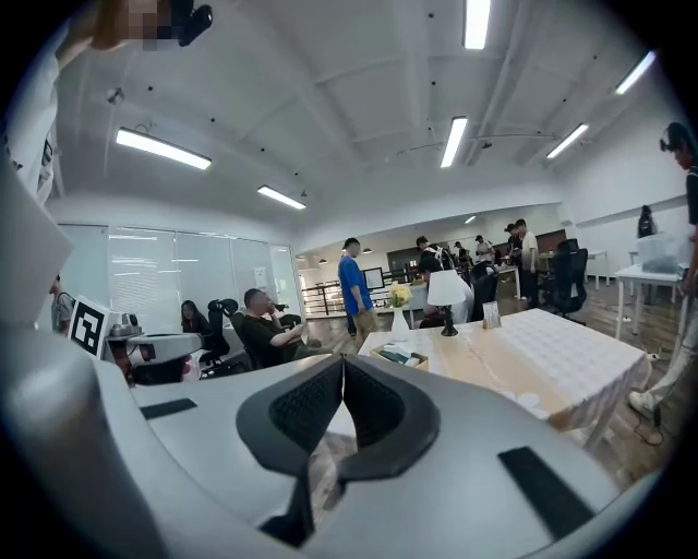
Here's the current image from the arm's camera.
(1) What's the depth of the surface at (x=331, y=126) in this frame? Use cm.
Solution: 226.6 cm
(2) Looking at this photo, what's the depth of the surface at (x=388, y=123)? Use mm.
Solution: 2296 mm
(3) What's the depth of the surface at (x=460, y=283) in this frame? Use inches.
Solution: 31.1 in
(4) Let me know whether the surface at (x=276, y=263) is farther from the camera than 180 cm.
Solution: Yep
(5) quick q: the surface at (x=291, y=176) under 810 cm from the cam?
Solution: Yep
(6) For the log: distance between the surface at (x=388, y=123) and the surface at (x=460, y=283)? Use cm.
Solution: 315.6 cm
